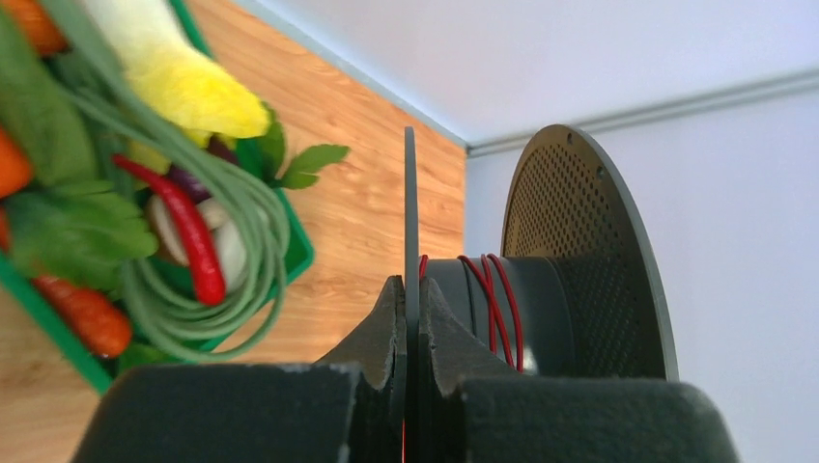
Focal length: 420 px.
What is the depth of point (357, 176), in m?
0.667
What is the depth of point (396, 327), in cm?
9.6
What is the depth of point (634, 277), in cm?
11.8
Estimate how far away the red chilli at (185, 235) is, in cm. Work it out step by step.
Real span ≈ 13.7 cm
Edges: (144, 167), (224, 297)
Span in the image = √((224 - 144)² + (297 - 167)²) = 153 px
Distance from the camera = focal length · real span / span in the image = 420 · 13.7 / 153 = 37.6 cm
